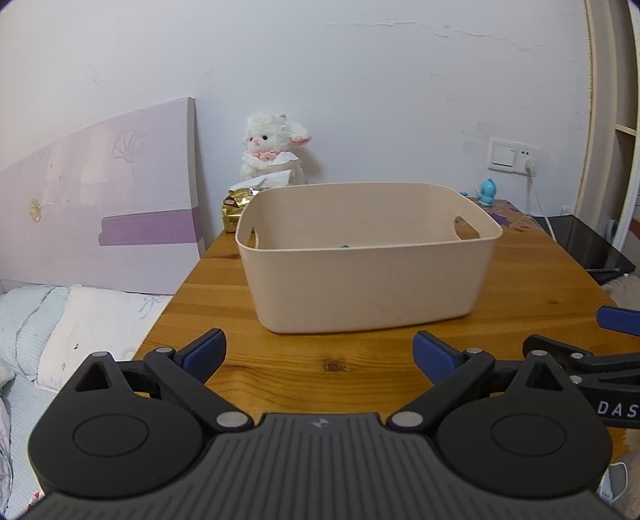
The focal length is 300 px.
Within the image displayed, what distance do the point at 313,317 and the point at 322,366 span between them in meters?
0.052

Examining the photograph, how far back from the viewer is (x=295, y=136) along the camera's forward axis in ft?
2.007

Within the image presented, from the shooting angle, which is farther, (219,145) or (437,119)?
(219,145)

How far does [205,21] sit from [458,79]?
2.138 feet

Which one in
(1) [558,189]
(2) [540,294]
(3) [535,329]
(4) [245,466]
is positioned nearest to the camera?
(4) [245,466]

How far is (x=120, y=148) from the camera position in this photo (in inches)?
25.55

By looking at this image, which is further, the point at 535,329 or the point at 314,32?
the point at 314,32

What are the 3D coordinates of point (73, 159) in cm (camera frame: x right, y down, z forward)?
(-78.2, -32.1, 66.0)

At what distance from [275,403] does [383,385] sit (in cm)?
10.3

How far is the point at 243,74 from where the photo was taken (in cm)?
61.0

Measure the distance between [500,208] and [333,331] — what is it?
0.609 metres

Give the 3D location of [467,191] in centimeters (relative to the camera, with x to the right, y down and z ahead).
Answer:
(39.6, -18.9, 72.5)

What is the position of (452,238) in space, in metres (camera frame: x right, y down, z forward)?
(0.195, -0.034, 0.412)

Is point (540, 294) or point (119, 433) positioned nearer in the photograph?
point (119, 433)

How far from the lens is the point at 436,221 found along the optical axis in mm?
441

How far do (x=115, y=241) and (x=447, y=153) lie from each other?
967mm

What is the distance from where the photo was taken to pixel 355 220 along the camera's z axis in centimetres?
45.1

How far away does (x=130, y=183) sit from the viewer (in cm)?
67.9

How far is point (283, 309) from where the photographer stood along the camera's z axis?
29.7 cm

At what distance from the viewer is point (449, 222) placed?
413 mm

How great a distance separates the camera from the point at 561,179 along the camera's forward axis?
2.190 feet

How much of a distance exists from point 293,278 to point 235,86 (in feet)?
1.966

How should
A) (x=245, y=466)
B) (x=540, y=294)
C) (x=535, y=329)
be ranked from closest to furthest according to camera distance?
1. (x=245, y=466)
2. (x=535, y=329)
3. (x=540, y=294)
